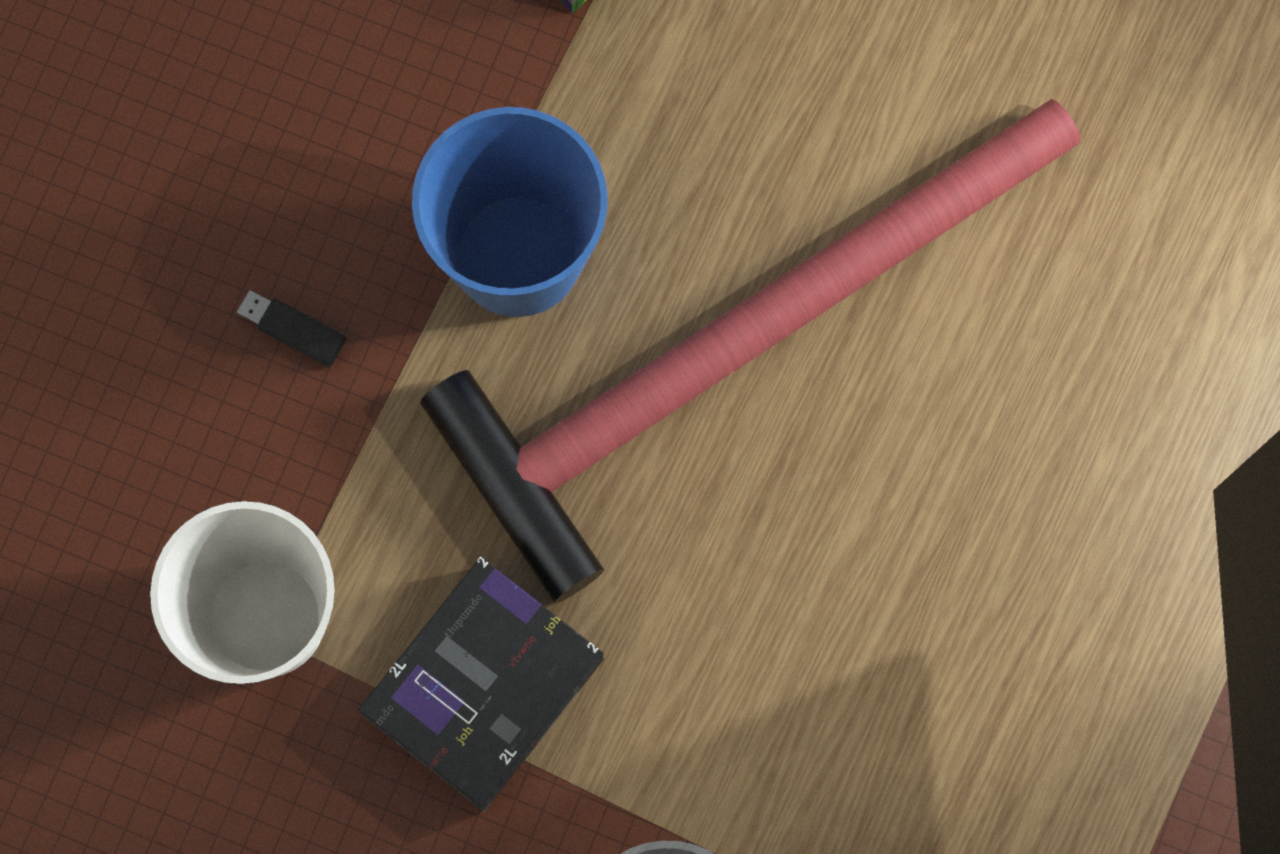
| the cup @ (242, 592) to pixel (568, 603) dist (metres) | 0.15 |
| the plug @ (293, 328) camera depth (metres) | 1.29 |
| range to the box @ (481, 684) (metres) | 1.24 |
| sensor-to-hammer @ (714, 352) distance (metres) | 1.28 |
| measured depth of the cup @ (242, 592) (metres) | 1.27 |
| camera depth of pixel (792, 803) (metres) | 1.26 |
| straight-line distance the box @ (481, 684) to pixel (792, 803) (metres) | 0.15 |
